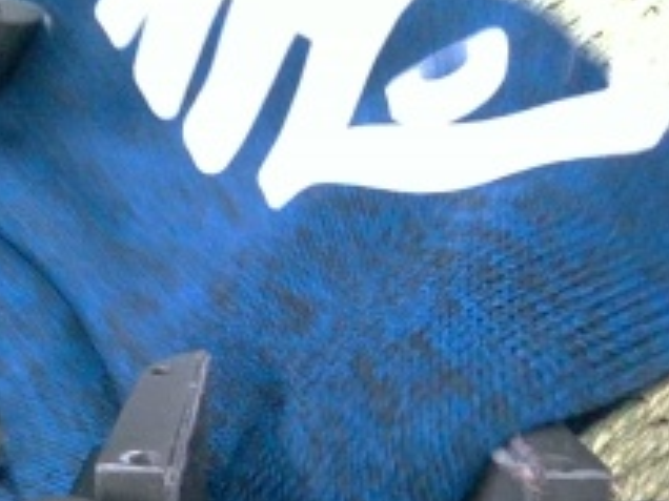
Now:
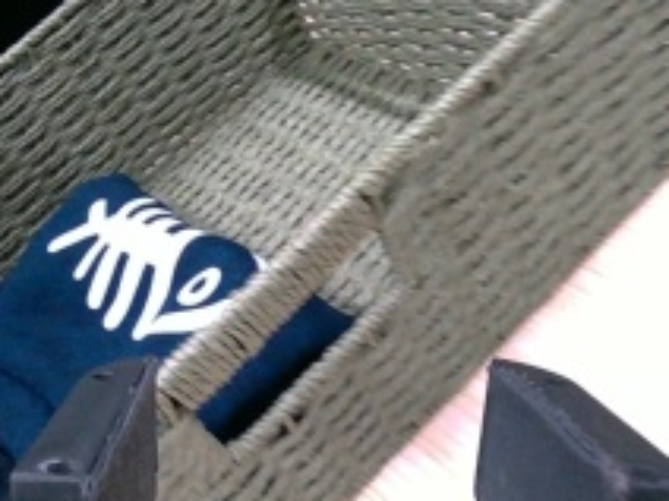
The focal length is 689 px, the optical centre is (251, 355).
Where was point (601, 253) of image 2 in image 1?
out of view
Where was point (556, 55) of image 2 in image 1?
out of view
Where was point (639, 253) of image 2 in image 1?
out of view
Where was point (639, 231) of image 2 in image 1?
out of view
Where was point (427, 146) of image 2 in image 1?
out of view
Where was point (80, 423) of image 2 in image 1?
on the gripper
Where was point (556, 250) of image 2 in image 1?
out of view
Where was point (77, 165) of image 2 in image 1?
out of view
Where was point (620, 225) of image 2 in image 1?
out of view
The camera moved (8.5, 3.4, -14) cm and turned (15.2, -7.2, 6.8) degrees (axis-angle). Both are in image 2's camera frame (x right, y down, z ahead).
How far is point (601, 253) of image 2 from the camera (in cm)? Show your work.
Match in image 1: out of view, so can't triangulate
Estimated depth ≈ 29.3 cm
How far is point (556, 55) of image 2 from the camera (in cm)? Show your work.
Match in image 1: out of view, so can't triangulate
Estimated depth ≈ 22.0 cm
